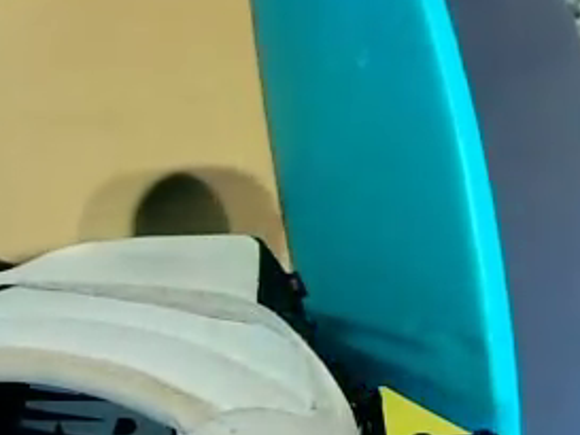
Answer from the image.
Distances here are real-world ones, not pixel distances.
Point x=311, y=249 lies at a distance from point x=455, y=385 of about 0.102 m.
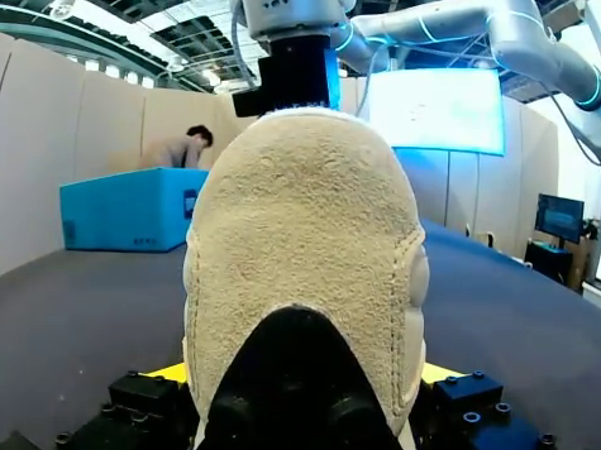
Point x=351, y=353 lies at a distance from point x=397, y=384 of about 0.019 m.
